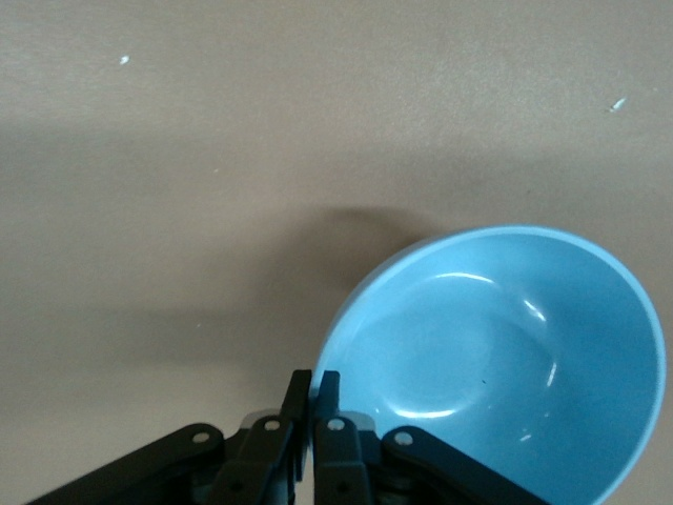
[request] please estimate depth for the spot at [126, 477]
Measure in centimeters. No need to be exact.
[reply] about 10 centimeters
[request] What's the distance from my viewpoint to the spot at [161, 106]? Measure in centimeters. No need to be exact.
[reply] about 17 centimeters
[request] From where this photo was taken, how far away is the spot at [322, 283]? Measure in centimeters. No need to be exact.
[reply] about 21 centimeters
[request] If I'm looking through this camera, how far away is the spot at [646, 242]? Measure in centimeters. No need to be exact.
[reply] about 23 centimeters
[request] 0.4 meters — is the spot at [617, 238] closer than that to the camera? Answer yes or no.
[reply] yes
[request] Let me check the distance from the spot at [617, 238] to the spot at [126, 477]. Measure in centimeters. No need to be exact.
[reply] about 25 centimeters
